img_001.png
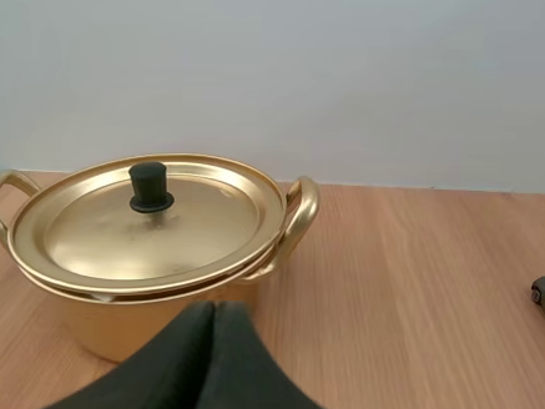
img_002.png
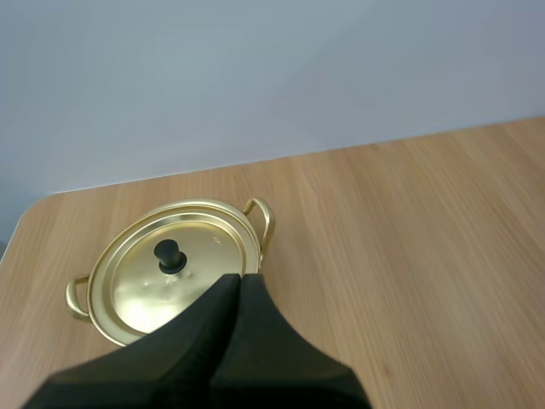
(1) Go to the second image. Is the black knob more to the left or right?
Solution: left
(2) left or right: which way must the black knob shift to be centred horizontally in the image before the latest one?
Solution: right
